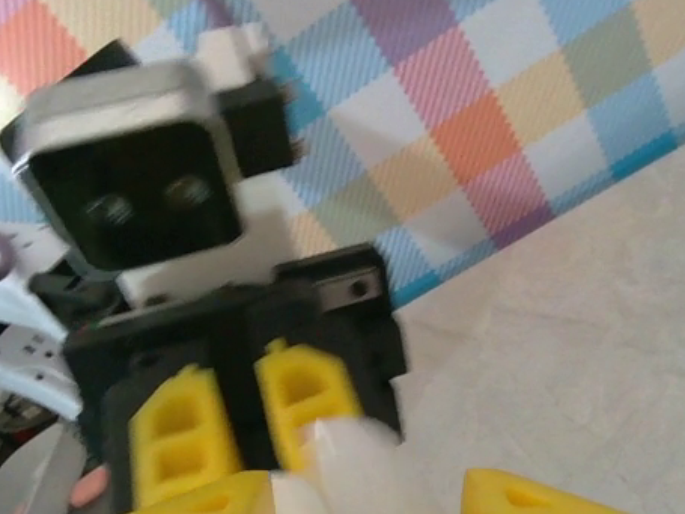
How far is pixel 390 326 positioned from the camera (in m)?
0.186

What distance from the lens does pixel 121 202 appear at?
0.433 feet

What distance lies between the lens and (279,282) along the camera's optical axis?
17.5 cm

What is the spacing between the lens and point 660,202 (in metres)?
0.631

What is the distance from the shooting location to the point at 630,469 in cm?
44.0

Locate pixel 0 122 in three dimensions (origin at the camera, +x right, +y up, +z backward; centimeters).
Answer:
(-37.4, 14.6, -65.8)

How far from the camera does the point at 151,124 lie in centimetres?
12.0

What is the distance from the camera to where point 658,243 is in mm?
590

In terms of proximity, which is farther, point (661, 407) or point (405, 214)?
point (405, 214)

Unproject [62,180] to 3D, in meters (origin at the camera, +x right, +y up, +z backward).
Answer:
(-0.058, 0.016, -0.124)

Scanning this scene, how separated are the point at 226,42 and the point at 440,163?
0.595 m

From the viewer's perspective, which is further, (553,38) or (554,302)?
(553,38)

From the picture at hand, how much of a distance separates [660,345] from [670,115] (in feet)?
1.193

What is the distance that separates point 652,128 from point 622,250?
8.58 inches

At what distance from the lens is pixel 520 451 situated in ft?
1.662

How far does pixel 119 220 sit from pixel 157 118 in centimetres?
2.8

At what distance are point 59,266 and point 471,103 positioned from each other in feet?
1.669

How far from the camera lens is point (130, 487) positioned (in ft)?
0.409

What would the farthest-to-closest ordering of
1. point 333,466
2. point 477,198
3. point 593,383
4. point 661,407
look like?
point 477,198 → point 593,383 → point 661,407 → point 333,466

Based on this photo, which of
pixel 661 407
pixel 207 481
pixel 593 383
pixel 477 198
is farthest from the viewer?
pixel 477 198

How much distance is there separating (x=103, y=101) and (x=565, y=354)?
52.1cm

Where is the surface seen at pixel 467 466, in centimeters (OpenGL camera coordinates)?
(11.3, -18.9, -52.5)
